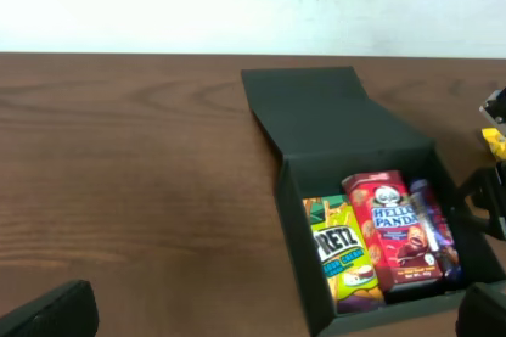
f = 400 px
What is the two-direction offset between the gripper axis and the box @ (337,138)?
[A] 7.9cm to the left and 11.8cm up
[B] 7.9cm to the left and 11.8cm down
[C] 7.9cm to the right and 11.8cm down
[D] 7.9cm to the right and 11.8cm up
C
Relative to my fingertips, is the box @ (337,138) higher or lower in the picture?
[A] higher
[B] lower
A
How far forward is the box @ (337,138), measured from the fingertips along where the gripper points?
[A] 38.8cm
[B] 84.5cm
A
